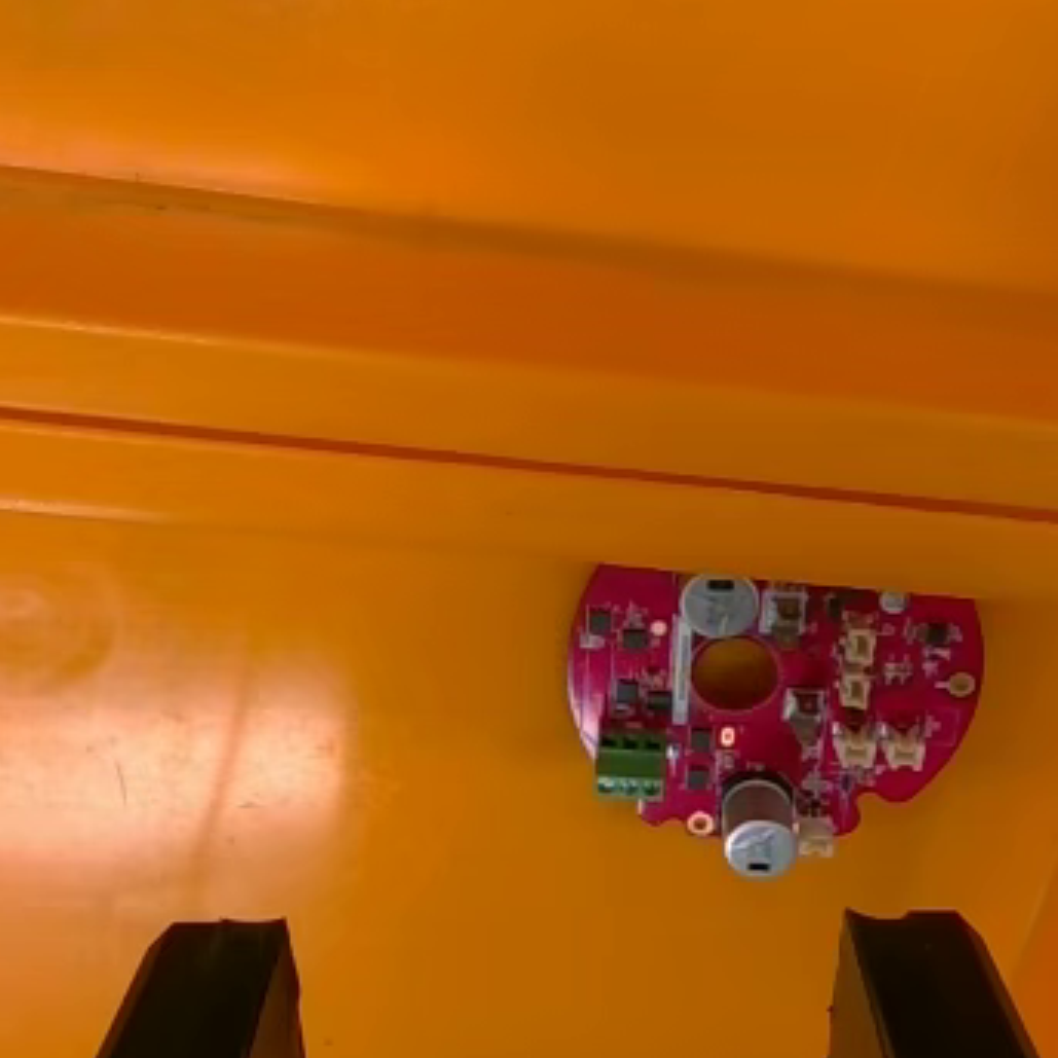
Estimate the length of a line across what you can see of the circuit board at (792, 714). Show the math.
True size ≈ 8.9 cm
Endpoints: (571, 696), (968, 730)
Apparent size = √((968 - 571)² + (730 - 696)²) = 398 px
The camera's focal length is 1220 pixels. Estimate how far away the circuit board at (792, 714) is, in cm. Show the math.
Depth = focal length × true size / apparent size = 1220 × 8.9 / 398 = 27.3 cm
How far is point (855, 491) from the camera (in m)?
0.19
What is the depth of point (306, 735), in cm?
27.6
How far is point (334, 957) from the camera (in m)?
0.30
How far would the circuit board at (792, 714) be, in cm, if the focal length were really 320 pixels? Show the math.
Depth = focal length × true size / apparent size = 320 × 8.9 / 398 = 7.2 cm
